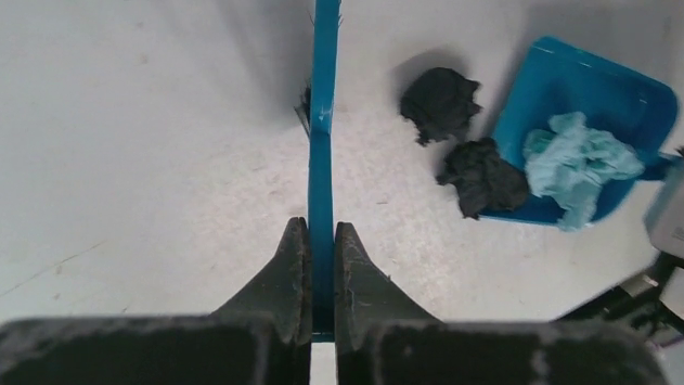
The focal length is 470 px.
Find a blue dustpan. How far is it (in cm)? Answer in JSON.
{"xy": [569, 81], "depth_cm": 30.5}
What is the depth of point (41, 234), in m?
0.241
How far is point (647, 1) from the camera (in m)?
0.300
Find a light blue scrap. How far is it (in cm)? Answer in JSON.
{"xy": [576, 157], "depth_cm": 30.4}
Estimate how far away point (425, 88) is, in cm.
26.6
